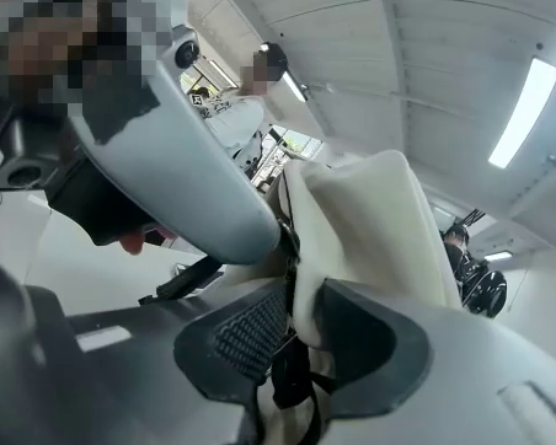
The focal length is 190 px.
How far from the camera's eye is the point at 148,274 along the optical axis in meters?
0.350

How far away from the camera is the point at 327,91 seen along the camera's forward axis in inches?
99.75

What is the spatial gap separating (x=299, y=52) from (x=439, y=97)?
80.85 inches

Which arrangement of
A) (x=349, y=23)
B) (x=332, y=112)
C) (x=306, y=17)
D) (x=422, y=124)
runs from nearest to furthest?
(x=349, y=23), (x=306, y=17), (x=422, y=124), (x=332, y=112)

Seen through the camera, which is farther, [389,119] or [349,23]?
[389,119]

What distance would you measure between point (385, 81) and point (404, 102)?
0.350 metres

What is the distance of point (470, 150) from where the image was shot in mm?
1478

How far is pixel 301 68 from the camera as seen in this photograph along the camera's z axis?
2.344 meters

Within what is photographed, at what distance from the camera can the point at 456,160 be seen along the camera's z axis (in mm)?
1823

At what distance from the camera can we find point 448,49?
28.23 inches

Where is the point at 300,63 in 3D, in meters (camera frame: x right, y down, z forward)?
(0.279, -2.479, 2.240)

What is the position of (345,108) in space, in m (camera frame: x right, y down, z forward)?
(1.130, -1.962, 2.675)

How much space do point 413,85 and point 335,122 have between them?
2102mm

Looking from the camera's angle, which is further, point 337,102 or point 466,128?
point 337,102

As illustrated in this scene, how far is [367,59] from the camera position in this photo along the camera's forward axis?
1.447 m

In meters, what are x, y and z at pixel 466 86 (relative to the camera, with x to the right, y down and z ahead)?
(1.730, -1.203, 0.877)

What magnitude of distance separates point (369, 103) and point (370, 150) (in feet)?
3.997

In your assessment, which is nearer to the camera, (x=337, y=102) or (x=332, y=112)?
(x=337, y=102)

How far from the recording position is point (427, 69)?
41.18 inches

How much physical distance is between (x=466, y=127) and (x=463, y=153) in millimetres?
516

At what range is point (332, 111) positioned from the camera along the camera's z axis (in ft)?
9.837

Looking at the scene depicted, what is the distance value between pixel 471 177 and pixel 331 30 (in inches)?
114.10

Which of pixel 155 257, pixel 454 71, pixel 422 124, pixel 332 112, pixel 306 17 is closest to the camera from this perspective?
pixel 155 257
